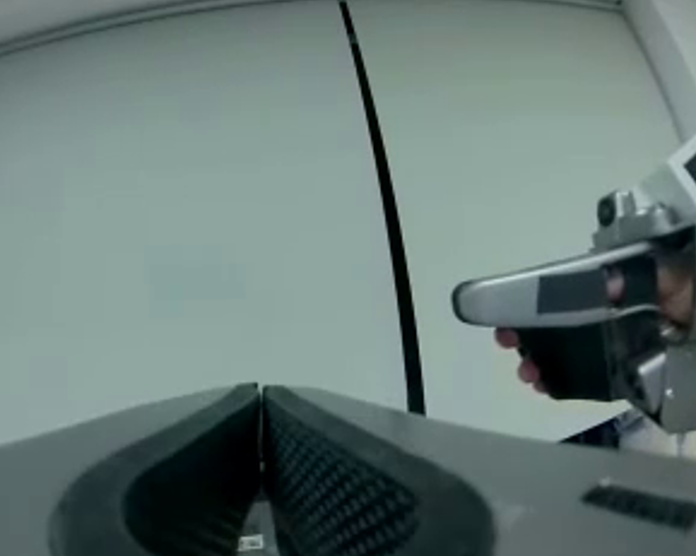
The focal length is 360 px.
[request] Compute the depth of pixel column 417, row 323 in camera coordinates. Report lengths in feet. Number only.
[reply] 4.2
[request] Work out how far pixel column 59, row 143 is from the camera's viewpoint. Report lengths in feet. Number only.
[reply] 3.5
[request] I'd like the distance from the camera to pixel column 352, row 203. Report lengths in feet. Number only.
[reply] 4.2
[request] Pixel column 225, row 54 vs pixel column 545, row 328: how much deeper into the scene is the first in feet? Number only.
[reply] 3.4
[request] Estimate the camera's range to pixel column 133, row 90. Report lengths in feet. Number only.
[reply] 3.8
